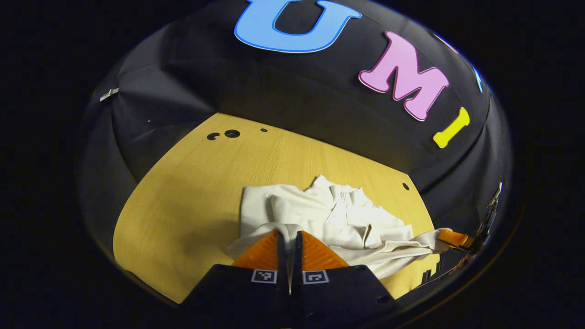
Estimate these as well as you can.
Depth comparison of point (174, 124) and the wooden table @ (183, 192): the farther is point (174, 124).
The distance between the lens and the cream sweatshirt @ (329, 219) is 30.5 cm.
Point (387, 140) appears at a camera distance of 51.6 cm.
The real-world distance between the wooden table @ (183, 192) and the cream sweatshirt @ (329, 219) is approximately 34.0 cm.
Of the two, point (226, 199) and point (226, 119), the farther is point (226, 119).
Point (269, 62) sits 32.0 cm from the camera.
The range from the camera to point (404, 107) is 36.8 cm.
